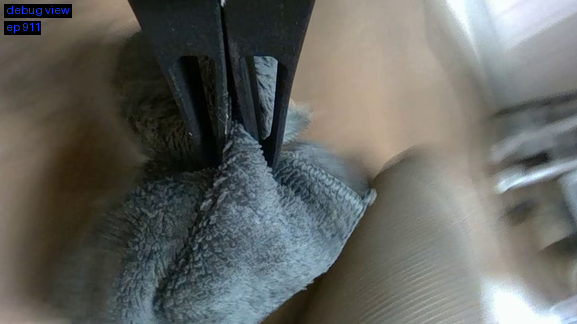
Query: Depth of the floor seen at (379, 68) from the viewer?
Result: Roughly 52.8cm
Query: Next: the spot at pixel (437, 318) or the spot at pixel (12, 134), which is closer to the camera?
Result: The spot at pixel (12, 134)
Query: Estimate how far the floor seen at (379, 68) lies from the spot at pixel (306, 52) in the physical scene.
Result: Roughly 18.2cm
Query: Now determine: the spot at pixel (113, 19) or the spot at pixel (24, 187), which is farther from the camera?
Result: The spot at pixel (113, 19)
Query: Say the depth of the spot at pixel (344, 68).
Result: Roughly 43.9cm
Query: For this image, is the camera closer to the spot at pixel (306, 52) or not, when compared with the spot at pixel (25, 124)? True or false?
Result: False
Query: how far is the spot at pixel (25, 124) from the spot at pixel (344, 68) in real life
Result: Roughly 34.4cm
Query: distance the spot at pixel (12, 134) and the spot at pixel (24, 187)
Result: Roughly 2.6cm
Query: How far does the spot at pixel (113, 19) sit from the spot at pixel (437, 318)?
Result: Roughly 27.0cm
